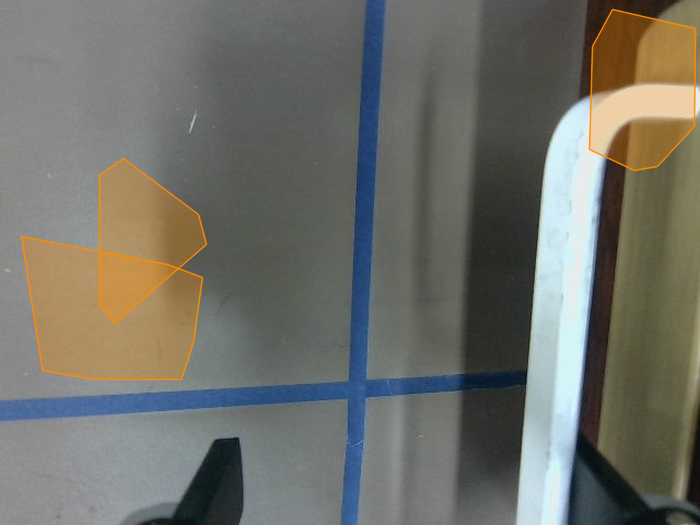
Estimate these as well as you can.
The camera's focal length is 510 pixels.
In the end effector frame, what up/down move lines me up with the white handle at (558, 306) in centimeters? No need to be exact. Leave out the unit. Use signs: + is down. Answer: -5
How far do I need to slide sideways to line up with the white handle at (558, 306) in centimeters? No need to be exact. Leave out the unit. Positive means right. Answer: 4
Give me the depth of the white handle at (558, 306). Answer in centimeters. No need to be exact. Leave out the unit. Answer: 14
